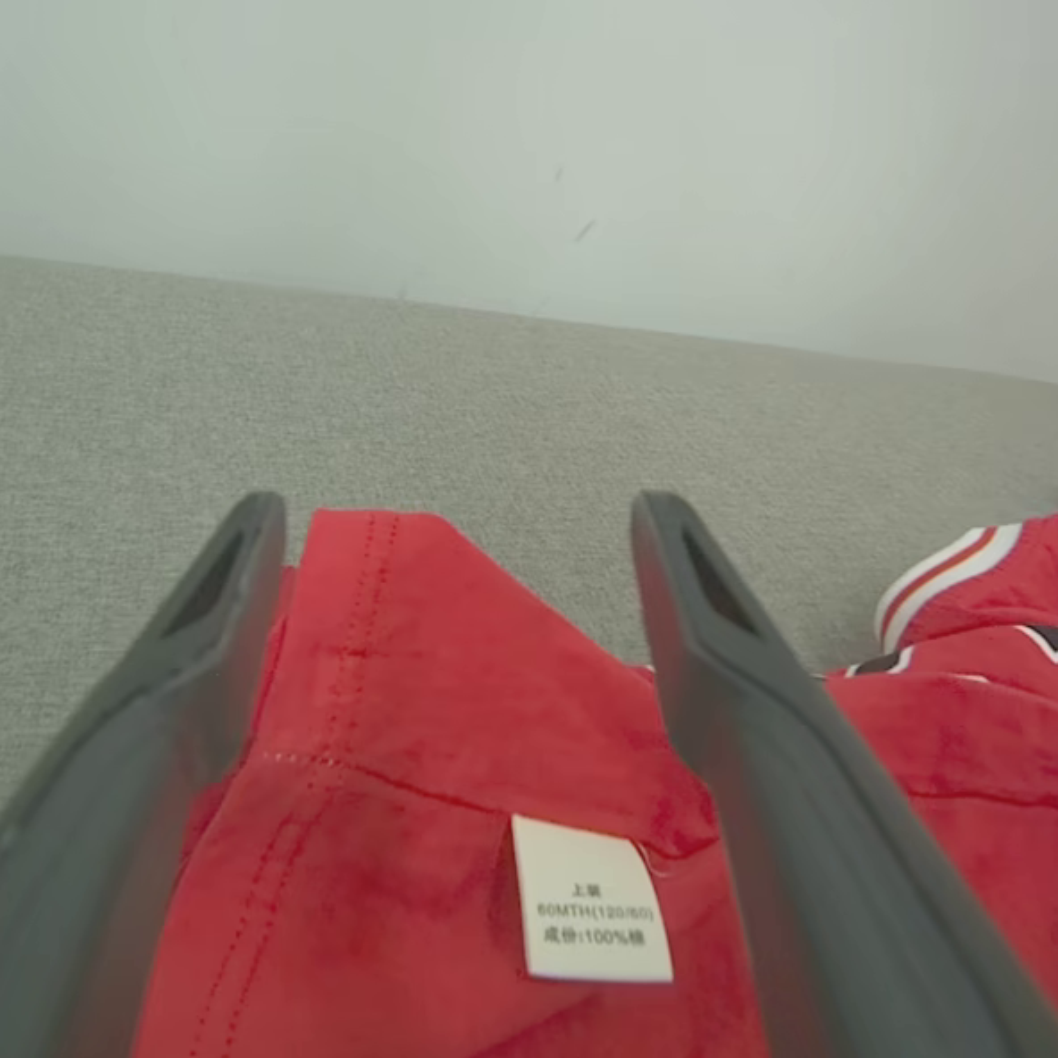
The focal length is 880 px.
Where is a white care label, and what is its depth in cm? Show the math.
Position in the image: (588, 894)
Endpoints: (584, 831), (600, 980)
Apparent size = sqrt((600 - 584)^2 + (980 - 831)^2) = 150 px
Actual size: about 2.5 cm
Depth = focal length * actual size / apparent size = 880 * 2.5 / 150 = 14.7 cm
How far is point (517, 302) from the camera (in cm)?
62.5
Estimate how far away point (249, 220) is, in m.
0.543
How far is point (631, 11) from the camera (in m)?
0.527
